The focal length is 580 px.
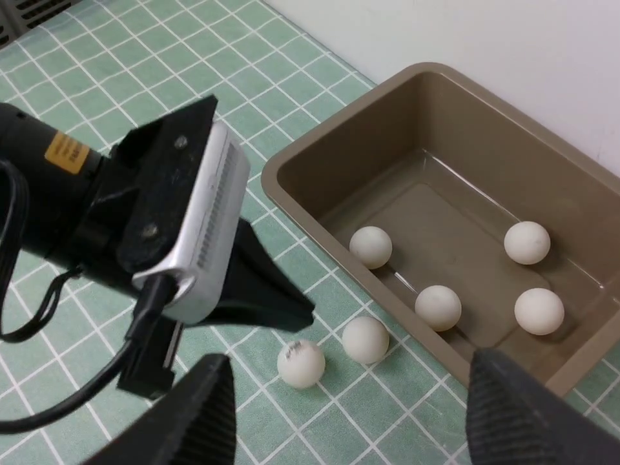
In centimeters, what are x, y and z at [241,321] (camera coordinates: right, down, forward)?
(-3.6, 4.7, 30.6)

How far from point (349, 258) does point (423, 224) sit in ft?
0.489

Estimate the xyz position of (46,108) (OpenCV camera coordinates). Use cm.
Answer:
(-30.6, -14.4, 69.9)

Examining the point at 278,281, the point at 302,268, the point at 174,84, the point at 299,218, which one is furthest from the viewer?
the point at 174,84

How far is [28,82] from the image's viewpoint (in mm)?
725

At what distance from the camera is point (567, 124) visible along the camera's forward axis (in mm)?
509

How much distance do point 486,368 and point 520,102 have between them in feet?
1.589

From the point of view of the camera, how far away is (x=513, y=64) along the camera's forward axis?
1.698ft

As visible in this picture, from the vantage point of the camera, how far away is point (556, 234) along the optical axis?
549mm

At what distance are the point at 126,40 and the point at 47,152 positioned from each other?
55.6cm

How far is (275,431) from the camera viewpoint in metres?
0.476

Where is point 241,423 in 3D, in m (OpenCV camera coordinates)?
(-0.056, 0.157, 0.481)

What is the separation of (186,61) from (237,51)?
0.063m

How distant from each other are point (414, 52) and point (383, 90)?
8.6cm

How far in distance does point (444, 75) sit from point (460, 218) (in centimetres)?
14.0

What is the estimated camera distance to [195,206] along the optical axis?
0.787 ft

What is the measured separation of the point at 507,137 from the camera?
0.538 m

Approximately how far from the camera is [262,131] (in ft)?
2.178

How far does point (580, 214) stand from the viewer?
0.515 m

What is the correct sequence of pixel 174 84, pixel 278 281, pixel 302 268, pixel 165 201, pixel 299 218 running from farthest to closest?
pixel 174 84 > pixel 302 268 > pixel 299 218 > pixel 278 281 > pixel 165 201

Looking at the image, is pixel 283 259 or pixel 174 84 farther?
pixel 174 84

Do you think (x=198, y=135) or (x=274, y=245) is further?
(x=274, y=245)

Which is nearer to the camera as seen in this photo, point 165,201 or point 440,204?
point 165,201
